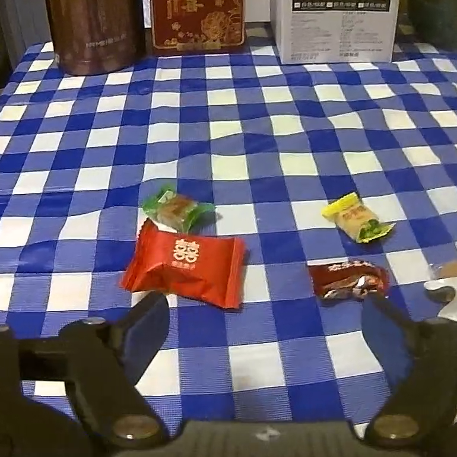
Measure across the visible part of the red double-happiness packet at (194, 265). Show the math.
Real span ≈ 6.4 cm
Endpoints: (133, 254), (241, 274)
Span in pixels = √((241 - 133)² + (274 - 254)²) = 110 px
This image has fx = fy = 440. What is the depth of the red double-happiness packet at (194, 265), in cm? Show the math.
Depth = focal length · real span / span in pixels = 440 · 6.4 / 110 = 25.6 cm
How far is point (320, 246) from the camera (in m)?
0.29
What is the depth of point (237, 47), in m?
0.50
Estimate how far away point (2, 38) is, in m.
0.58
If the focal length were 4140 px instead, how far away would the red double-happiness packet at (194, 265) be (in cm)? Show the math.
Depth = focal length · real span / span in pixels = 4140 · 6.4 / 110 = 240.9 cm
